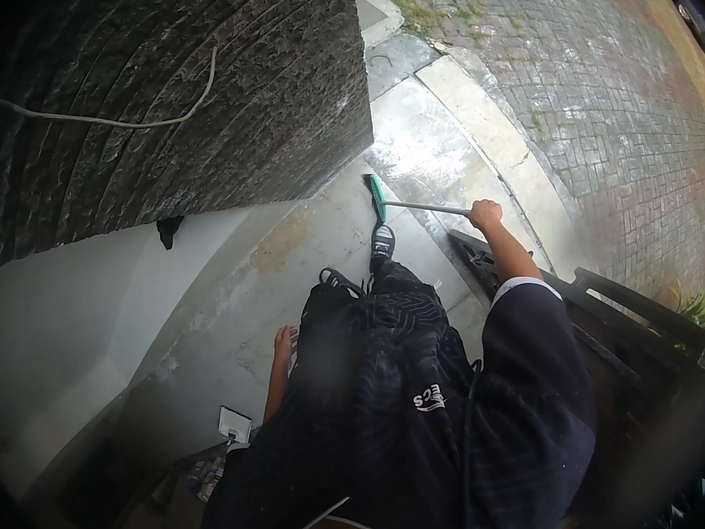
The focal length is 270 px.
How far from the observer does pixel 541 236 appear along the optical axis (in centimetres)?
141.1

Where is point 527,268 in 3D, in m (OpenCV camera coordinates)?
(0.286, 0.009, 0.380)

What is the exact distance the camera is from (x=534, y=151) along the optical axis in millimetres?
1341

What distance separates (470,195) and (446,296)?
1.848 feet

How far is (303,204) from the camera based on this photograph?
133.4cm

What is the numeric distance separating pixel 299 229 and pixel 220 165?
940 millimetres

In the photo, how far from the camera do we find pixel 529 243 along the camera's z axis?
1406 mm

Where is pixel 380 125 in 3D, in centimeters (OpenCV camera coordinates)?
(14.7, -72.1, 129.0)

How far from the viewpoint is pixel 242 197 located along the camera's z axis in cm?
61.2

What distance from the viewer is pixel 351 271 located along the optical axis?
1.42 meters

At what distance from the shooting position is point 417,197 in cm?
133.6

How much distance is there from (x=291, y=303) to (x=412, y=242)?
2.330 feet

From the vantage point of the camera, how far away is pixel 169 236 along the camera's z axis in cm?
75.0

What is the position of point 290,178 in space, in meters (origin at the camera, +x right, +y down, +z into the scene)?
(-0.191, -0.262, 0.795)

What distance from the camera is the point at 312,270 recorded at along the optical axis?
138.3cm
